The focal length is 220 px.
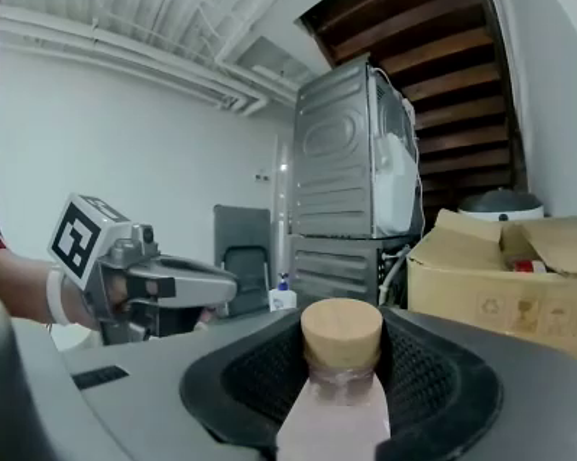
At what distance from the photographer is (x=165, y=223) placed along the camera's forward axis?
2057 millimetres

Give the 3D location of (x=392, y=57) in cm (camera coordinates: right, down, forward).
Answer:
(72.0, -132.2, 120.8)

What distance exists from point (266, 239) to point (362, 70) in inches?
77.29

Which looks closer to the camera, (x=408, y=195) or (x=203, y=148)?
(x=408, y=195)

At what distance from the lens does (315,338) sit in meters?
0.091

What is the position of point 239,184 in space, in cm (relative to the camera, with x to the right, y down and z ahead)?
(-56.3, -50.6, 248.3)

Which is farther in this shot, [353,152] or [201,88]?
[201,88]

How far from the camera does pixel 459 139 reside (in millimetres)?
1387

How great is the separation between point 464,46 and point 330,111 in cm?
111.4

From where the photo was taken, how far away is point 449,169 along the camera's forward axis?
164.5cm

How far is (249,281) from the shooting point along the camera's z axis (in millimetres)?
2329

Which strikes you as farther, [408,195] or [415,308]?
[408,195]

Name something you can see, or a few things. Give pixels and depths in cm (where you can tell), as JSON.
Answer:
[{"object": "box", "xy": [541, 292], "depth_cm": 19.9}, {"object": "upright bottle", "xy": [331, 422]}]

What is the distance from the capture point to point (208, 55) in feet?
5.990

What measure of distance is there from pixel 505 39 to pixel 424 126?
3.293 ft

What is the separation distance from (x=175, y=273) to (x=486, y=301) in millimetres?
464

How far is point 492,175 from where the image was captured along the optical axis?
1449mm

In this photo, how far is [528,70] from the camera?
0.568 meters
